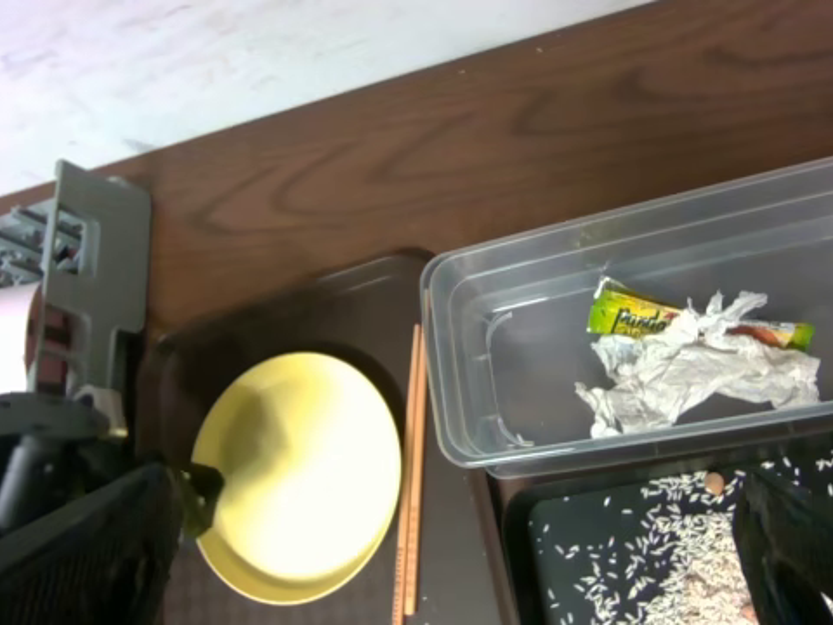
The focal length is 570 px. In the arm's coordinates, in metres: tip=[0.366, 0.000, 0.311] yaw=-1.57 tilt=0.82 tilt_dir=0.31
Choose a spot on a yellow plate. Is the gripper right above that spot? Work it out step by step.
Yellow plate: pixel (299, 433)
Spot straight below the gripper: (593, 514)
Offset right in the picture ~ -0.228 m
Offset up in the picture ~ 0.059 m
Picture right, in the arm's axes = (cos(yaw), sin(yaw)) = (cos(-1.57), sin(-1.57)) = (0.001, -1.000)
Picture up, in the arm's axes = (-sin(yaw), cos(yaw)) = (1.000, 0.001)
Move = offset right * picture right + offset up * picture up = -0.228 * (0.001, -1.000) + 0.059 * (1.000, 0.001) = (0.059, 0.228) m
Goal = tip + move = (0.366, 0.000) + (0.059, 0.228) = (0.425, 0.228) m
Distance to move = sqrt(0.059**2 + 0.228**2) = 0.236 m
Lined up (within 0.02 m)? 0.236 >= 0.02, so no
